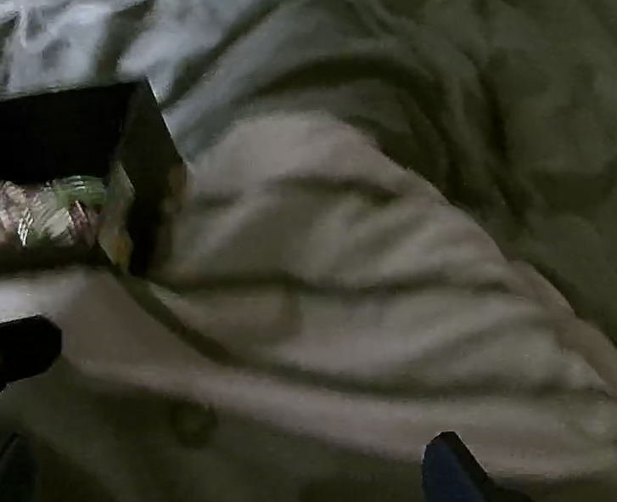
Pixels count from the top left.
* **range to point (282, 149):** 26.4 cm
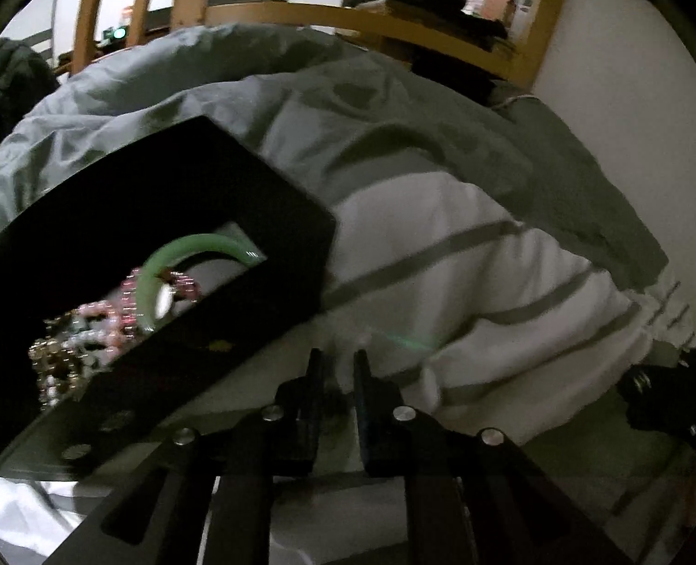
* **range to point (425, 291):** 12.6 cm
